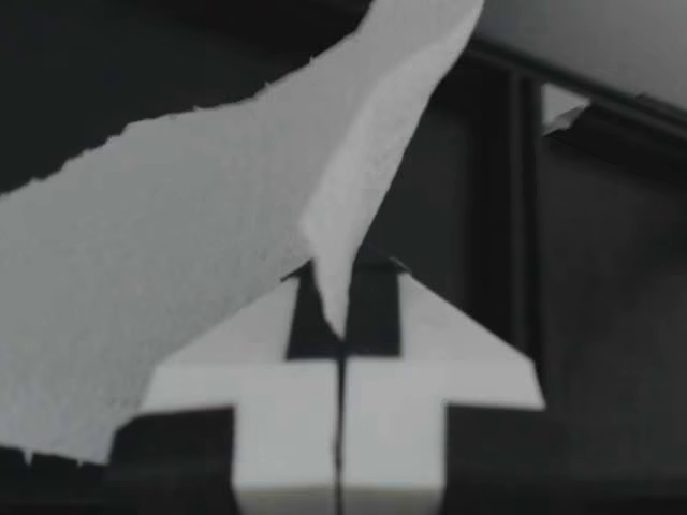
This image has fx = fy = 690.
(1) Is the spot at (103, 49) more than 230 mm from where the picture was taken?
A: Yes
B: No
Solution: A: Yes
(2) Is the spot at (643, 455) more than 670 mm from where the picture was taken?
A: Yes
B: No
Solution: B: No
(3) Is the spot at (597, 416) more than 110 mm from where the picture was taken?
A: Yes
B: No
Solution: A: Yes
